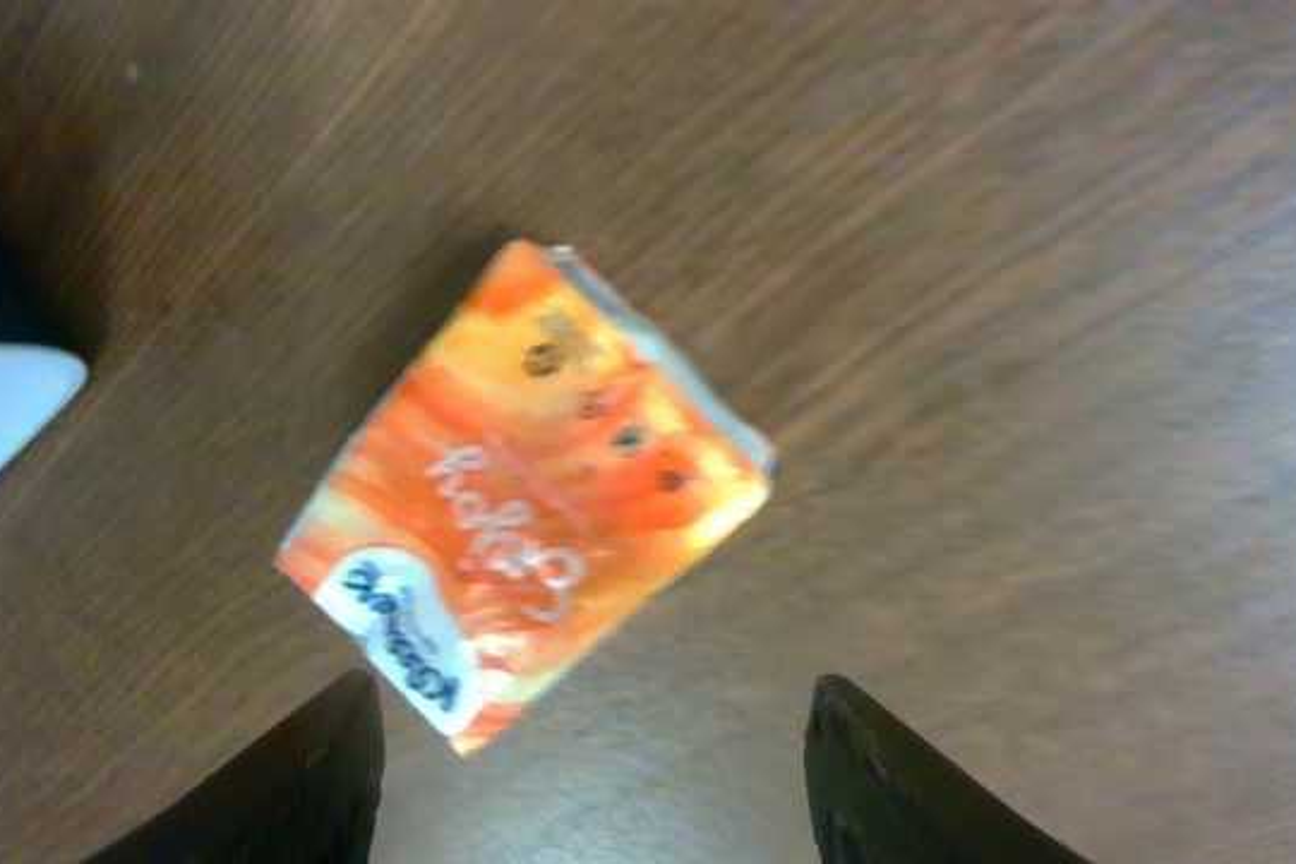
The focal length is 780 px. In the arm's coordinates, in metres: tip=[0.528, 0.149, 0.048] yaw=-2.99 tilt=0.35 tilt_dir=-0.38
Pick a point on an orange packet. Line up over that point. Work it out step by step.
Orange packet: pixel (553, 469)
Going straight down, the gripper lands at: (644, 611)
Gap right in the image ≈ -0.014 m
Gap up in the image ≈ 0.021 m
Image right, in the arm's axes = (cos(yaw), sin(yaw)) = (cos(-2.99), sin(-2.99)) = (-0.989, -0.151)
Image up, in the arm's axes = (-sin(yaw), cos(yaw)) = (0.151, -0.989)
Move = gap right × image right + gap up × image up = -0.014 × (-0.989, -0.151) + 0.021 × (0.151, -0.989) = (0.017, -0.019) m
New position = tip + move = (0.528, 0.149) + (0.017, -0.019) = (0.545, 0.130) m
Distance to move = √(0.017² + (-0.019)²) = 0.025 m
Lined up before the move (within 0.02 m)? 0.025 ≥ 0.02, so no
